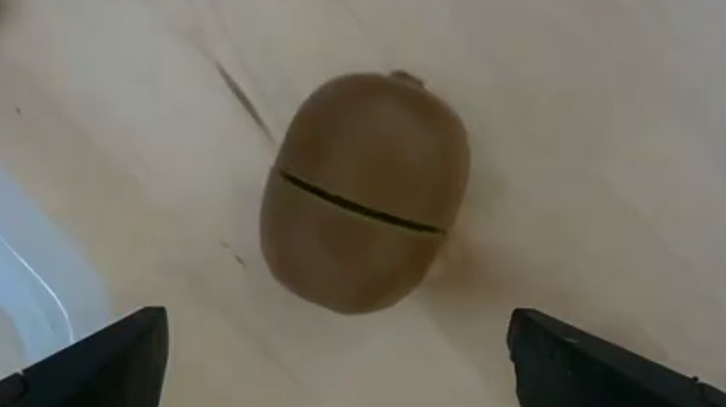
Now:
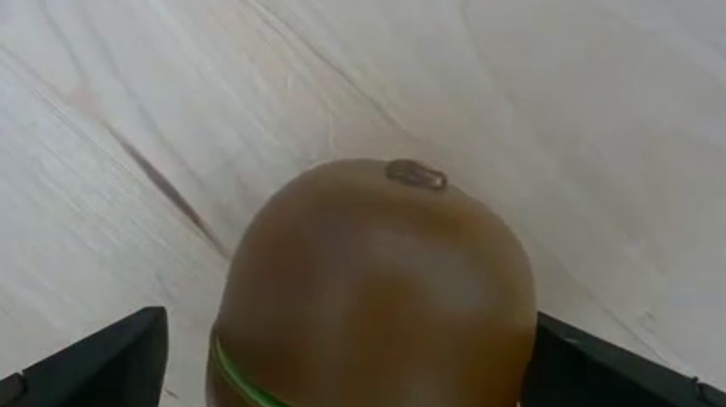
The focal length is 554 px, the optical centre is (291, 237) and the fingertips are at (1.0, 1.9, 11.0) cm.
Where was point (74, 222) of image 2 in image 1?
[174, 116]
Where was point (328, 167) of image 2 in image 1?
[349, 75]
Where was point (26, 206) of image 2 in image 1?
[143, 103]
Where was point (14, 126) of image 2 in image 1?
[144, 48]
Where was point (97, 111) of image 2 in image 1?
[202, 42]
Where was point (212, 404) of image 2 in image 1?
[266, 215]
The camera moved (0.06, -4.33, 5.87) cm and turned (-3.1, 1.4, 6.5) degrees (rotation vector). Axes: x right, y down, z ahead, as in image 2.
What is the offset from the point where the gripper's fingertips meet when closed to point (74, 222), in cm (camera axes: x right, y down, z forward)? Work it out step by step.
In image 1: (174, 116)
Lens distortion: small
With the camera's turn undone = (174, 116) rotated by (3.1, -1.4, -6.5) degrees = (143, 99)
Shift in y = 99 - 222 = -123 px
Pixels from centre = 99 - 237 = -138 px
Depth = (focal length * move down - pixels from centre * move ahead) / shift = (554 * (-4.33) - (-138) * 5.87) / (-123) = (-2398.82 - (-810.06)) / (-123) = -1588.76 / (-123) = 12.9 cm
Right of the camera = (x - centre x) * depth / focal length = (74 - 291) * 12.9 / 554 = -5.1 cm
Down from the camera = (y - centre y) * depth / focal length = (222 - 237) * 12.9 / 554 = -0.3 cm
From the fingertips = (right, down, depth) - fingertips = (-5.1, -0.3, 12.9) - (1.0, 1.9, 11.0) = (-6.1, -2.2, 1.9) cm
Between the fingers? no
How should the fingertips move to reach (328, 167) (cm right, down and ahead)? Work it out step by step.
In image 1: (349, 75)
Lens distortion: small
With the camera's turn undone = (349, 75) rotated by (3.1, -1.4, -6.5) degrees = (316, 37)
Shift in y = 37 - 167 = -130 px
Pixels from centre = 37 - 237 = -200 px
Depth = (focal length * move down - pixels from centre * move ahead) / shift = (554 * (-4.33) - (-200) * 5.87) / (-130) = (-2398.82 - (-1174)) / (-130) = -1224.82 / (-130) = 9.4 cm
Right of the camera = (x - centre x) * depth / focal length = (328 - 291) * 9.4 / 554 = 0.6 cm
Down from the camera = (y - centre y) * depth / focal length = (167 - 237) * 9.4 / 554 = -1.2 cm
From the fingertips = (right, down, depth) - fingertips = (0.6, -1.2, 9.4) - (1.0, 1.9, 11.0) = (-0.4, -3.1, -1.6) cm
Between the fingers? no
